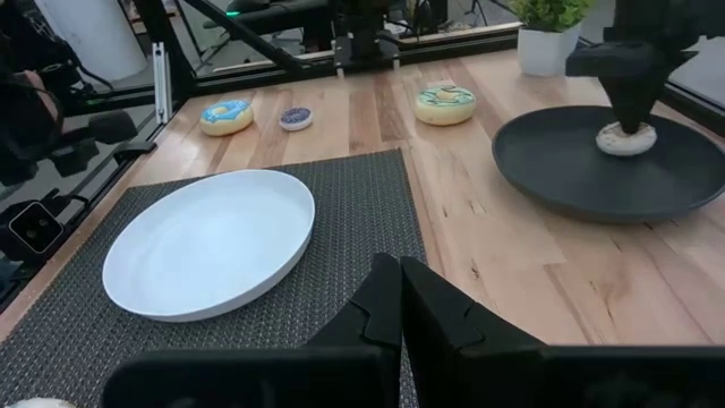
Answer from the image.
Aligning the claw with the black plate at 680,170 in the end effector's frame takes 11.1 in to the right and 1.3 in down.
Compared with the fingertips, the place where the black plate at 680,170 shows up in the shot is higher.
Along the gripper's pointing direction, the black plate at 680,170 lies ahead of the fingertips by 9.2 in.
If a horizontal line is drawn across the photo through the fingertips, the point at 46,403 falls below it.
